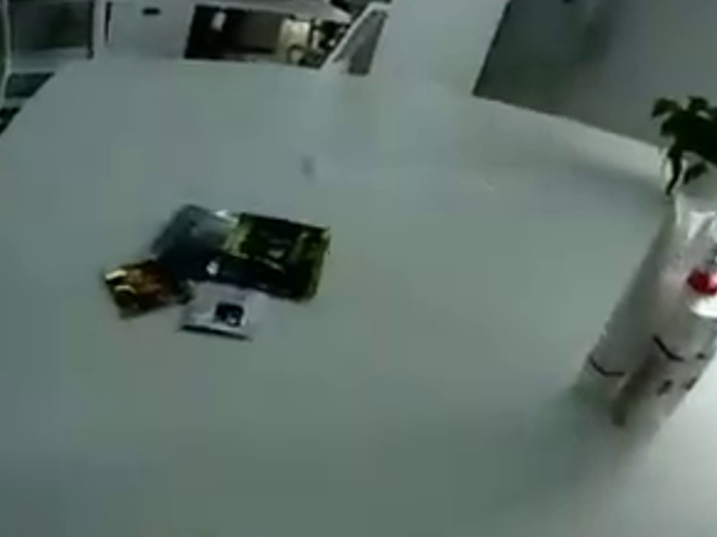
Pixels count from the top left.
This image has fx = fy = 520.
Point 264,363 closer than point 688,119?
Yes.
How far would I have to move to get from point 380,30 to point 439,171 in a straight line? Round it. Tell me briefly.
Somewhere around 92 inches.
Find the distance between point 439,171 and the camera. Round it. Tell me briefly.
Around 30 inches.
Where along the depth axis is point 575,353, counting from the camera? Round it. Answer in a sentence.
It's about 17 inches away.
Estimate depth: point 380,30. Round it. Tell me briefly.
109 inches.
